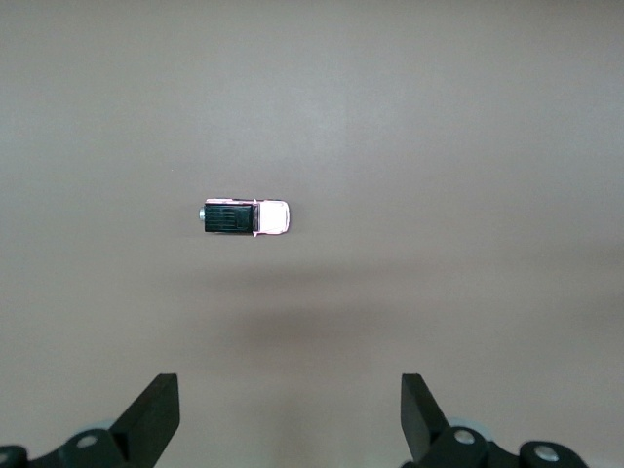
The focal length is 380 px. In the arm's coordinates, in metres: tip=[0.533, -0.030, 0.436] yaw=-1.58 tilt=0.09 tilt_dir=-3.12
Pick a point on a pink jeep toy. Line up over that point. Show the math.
Pink jeep toy: at (245, 217)
Where the gripper would land: (307, 227)
Error right in the picture ≈ -0.089 m
Error up in the picture ≈ 0.023 m
Picture right, in the arm's axes = (cos(yaw), sin(yaw)) = (cos(-1.58), sin(-1.58)) = (-0.009, -1.000)
Picture up, in the arm's axes = (-sin(yaw), cos(yaw)) = (1.000, -0.009)
Move = error right × picture right + error up × picture up = -0.089 × (-0.009, -1.000) + 0.023 × (1.000, -0.009) = (0.024, 0.089) m
New position = tip + move = (0.533, -0.030) + (0.024, 0.089) = (0.557, 0.059) m
Distance to move = √(0.024² + 0.089²) = 0.092 m
Lined up before moving (within 0.02 m)? 0.092 ≥ 0.02, so no
